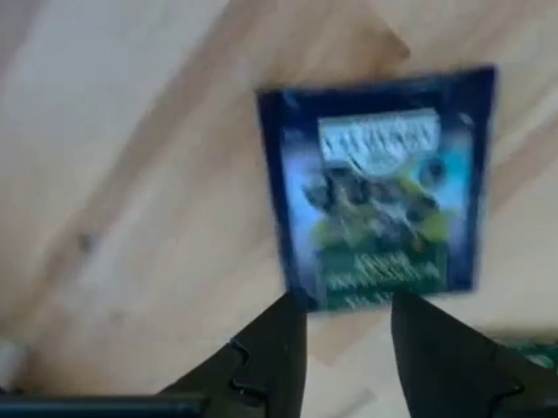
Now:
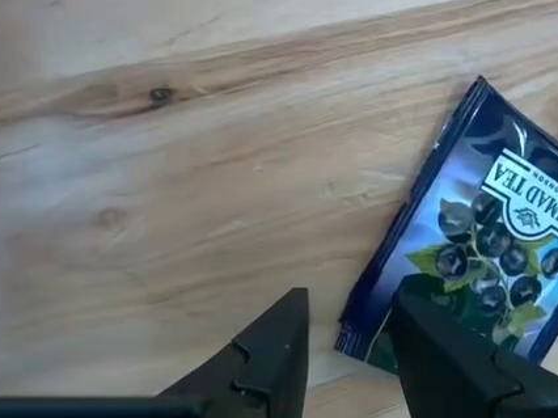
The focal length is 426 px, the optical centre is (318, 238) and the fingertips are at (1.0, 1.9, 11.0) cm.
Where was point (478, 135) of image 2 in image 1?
[291, 123]
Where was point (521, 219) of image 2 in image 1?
[375, 162]
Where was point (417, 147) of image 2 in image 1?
[251, 164]
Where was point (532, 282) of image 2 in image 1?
[420, 199]
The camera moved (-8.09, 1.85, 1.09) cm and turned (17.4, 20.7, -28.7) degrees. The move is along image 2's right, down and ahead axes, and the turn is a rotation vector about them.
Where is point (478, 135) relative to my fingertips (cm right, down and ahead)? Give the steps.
Match in image 1: (291, 123)
Lens distortion: small
Without the rotation = (291, 123) rotated by (-17.4, -20.7, 28.7) degrees = (166, 210)
Shift in x = 166 − 478 = -312 px
Pixels from centre = 166 − 318 = -152 px
Depth = (focal length × move right − pixels from centre × move ahead) / shift = (426 × (-8.09) − (-152) × 1.09) / (-312) = (-3446.34 − (-165.68)) / (-312) = -3280.66 / (-312) = 10.5 cm
Right of the camera = (x − centre x) × depth / focal length = (478 − 318) × 10.5 / 426 = 3.9 cm
Down from the camera = (y − centre y) × depth / focal length = (135 − 238) × 10.5 / 426 = -2.5 cm
Offset = (right, down, depth) − fingertips = (3.9, -2.5, 10.5) − (1.0, 1.9, 11.0) = (2.9, -4.4, -0.5) cm
Between the fingers? no
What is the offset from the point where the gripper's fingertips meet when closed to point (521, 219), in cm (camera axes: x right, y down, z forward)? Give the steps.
Match in image 1: (375, 162)
Lens distortion: small
Without the rotation = (375, 162) rotated by (-17.4, -20.7, 28.7) degrees = (222, 287)
Shift in x = 222 − 521 = -299 px
Pixels from centre = 222 − 318 = -96 px
Depth = (focal length × move right − pixels from centre × move ahead) / shift = (426 × (-8.09) − (-96) × 1.09) / (-299) = (-3446.34 − (-104.64)) / (-299) = -3341.7 / (-299) = 11.2 cm
Right of the camera = (x − centre x) × depth / focal length = (521 − 318) × 11.2 / 426 = 5.3 cm
Down from the camera = (y − centre y) × depth / focal length = (219 − 238) × 11.2 / 426 = -0.5 cm
Offset = (right, down, depth) − fingertips = (5.3, -0.5, 11.2) − (1.0, 1.9, 11.0) = (4.3, -2.4, 0.2) cm
Between the fingers? no
